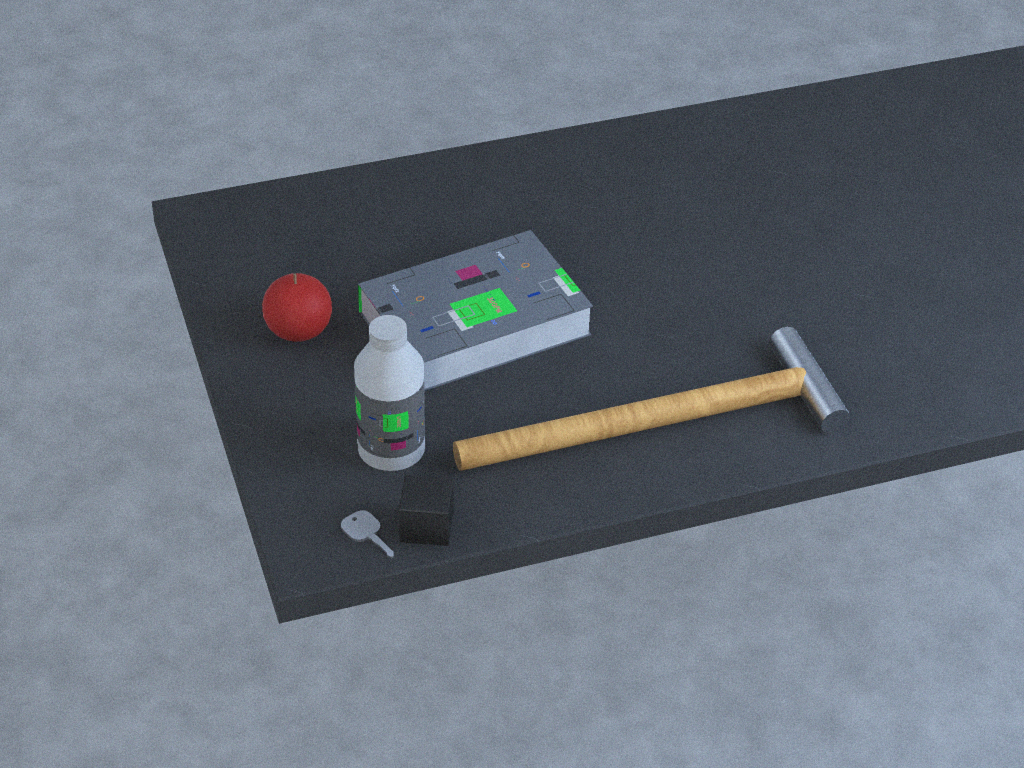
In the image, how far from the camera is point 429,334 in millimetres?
1728

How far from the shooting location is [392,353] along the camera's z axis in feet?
5.200

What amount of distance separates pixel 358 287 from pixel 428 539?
0.290m

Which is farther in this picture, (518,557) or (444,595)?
(444,595)

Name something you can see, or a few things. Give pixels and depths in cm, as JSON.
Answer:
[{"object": "key", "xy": [364, 529], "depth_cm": 160.3}, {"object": "block", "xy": [426, 510], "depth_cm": 157.0}]

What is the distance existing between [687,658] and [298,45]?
1514mm

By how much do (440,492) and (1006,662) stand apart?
1245 millimetres

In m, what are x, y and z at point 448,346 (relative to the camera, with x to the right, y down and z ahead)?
(-0.055, -0.032, 1.717)

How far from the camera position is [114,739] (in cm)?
246.3

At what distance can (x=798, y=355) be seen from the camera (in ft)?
5.677

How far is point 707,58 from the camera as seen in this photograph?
356.8cm

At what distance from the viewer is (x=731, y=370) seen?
1753 millimetres

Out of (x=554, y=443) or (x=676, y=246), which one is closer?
(x=554, y=443)

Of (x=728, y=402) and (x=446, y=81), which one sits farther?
(x=446, y=81)

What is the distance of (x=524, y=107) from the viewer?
344.8 centimetres

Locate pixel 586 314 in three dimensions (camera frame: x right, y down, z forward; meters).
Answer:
(0.066, -0.062, 1.765)

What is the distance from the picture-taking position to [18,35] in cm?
357.7

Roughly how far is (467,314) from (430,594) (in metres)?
0.960
